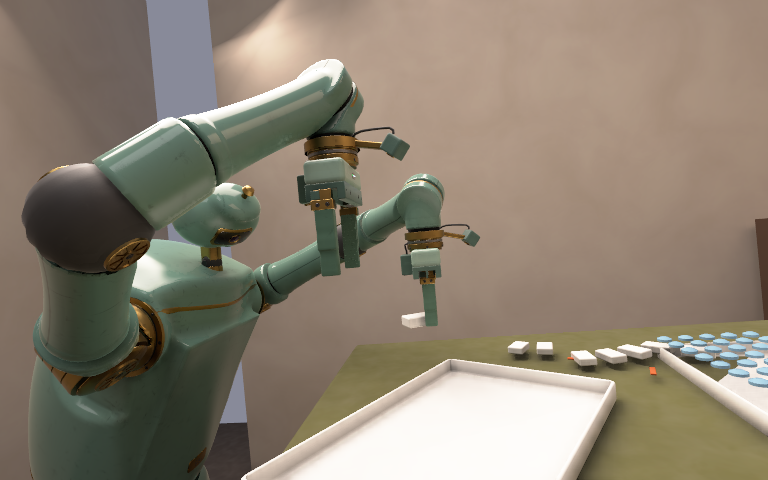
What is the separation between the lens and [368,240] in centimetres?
87.1

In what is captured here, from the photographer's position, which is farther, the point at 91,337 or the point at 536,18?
the point at 536,18

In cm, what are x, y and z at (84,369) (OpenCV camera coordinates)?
(-35.5, 15.4, 47.5)

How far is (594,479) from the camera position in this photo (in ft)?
1.344

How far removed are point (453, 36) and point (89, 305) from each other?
1.722m

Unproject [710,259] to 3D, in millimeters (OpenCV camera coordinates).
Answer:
(1304, 78, 1599)

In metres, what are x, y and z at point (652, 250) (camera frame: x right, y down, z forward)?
(1.090, 0.043, 1.625)

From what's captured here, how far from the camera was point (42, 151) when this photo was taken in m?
1.489

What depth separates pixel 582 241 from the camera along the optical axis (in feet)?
5.438

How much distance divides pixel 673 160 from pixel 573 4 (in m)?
0.757

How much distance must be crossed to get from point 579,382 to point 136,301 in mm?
687

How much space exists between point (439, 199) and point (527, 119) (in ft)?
3.961

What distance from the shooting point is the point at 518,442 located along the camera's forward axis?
484mm

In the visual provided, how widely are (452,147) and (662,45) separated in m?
0.919

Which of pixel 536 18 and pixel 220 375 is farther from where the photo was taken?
pixel 536 18

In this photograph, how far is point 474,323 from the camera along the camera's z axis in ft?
5.627

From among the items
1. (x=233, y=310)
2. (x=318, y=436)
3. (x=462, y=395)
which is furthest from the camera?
(x=233, y=310)

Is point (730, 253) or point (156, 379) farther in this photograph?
point (730, 253)

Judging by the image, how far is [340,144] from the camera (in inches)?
18.67

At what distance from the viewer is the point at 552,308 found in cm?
167.5

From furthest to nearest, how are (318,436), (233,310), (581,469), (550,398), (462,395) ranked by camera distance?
(233,310) → (462,395) → (550,398) → (318,436) → (581,469)

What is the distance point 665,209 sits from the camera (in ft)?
5.306

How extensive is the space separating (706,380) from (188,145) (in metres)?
0.730
